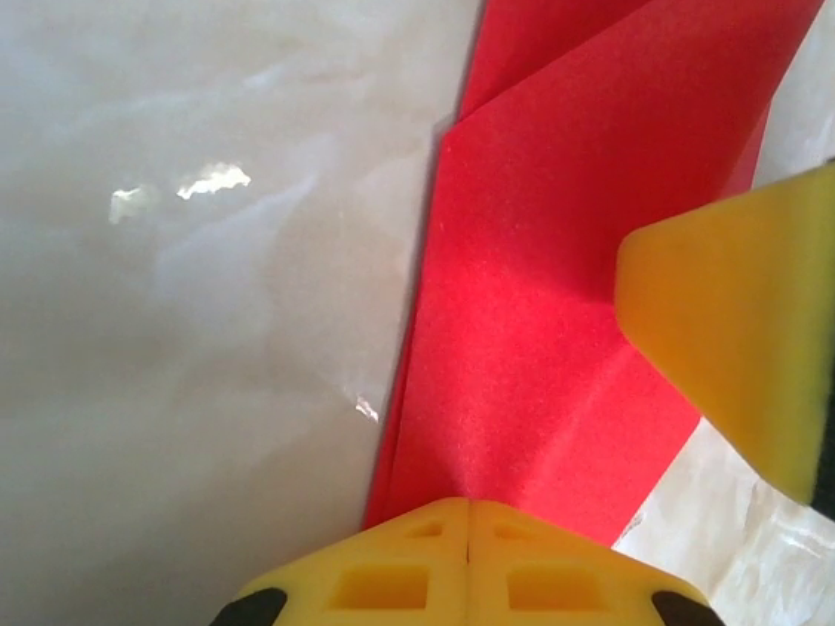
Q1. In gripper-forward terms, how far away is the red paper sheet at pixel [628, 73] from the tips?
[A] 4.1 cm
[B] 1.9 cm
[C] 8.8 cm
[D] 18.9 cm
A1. [A]

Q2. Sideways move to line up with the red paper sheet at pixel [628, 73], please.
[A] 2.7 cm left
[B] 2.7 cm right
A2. [B]

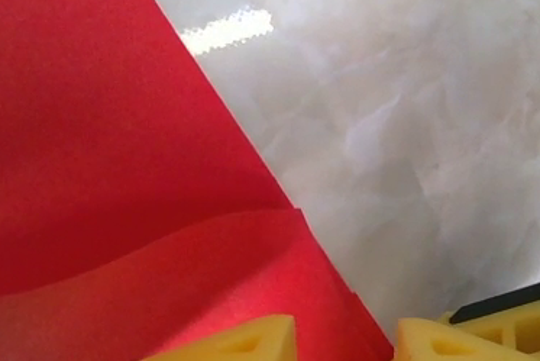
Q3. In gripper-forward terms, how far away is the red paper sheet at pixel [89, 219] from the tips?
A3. 1.6 cm

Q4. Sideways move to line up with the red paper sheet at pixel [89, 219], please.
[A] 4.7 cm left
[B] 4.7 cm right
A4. [A]

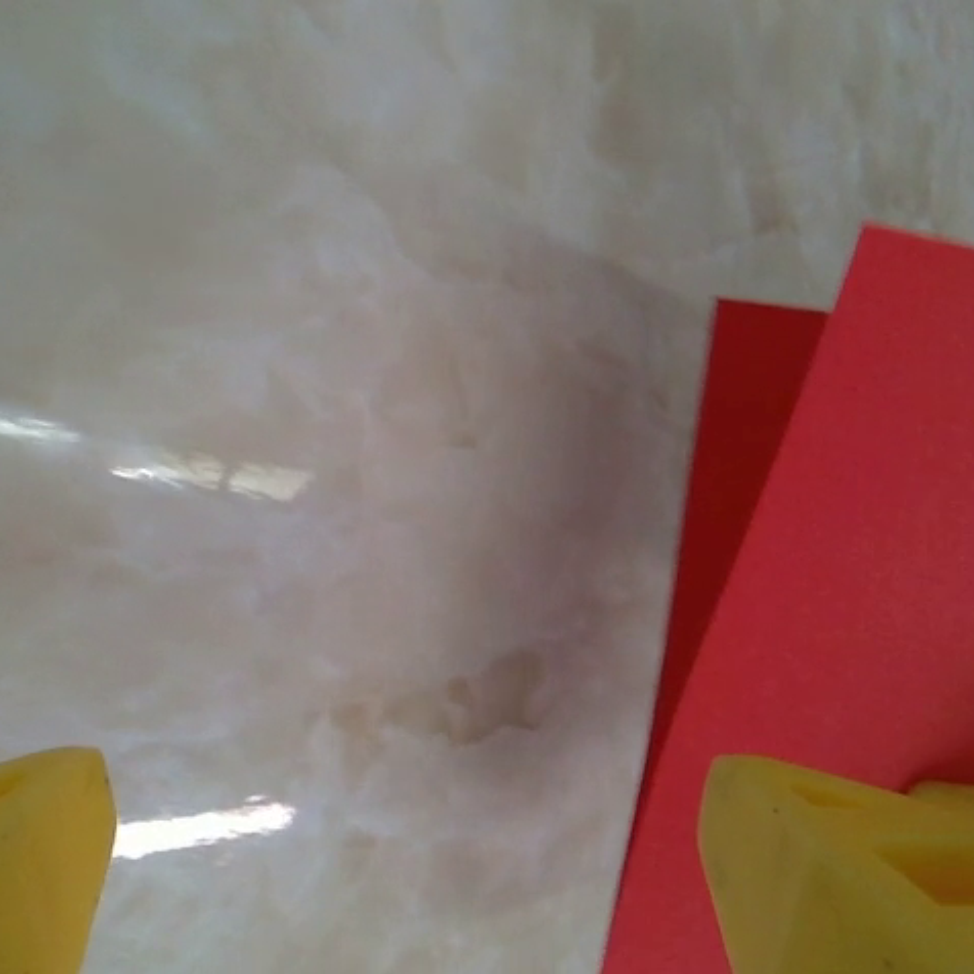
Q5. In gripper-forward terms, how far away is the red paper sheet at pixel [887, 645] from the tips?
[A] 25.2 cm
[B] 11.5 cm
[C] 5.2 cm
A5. [C]

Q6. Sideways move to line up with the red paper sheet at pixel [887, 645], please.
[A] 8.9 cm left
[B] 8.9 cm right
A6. [B]

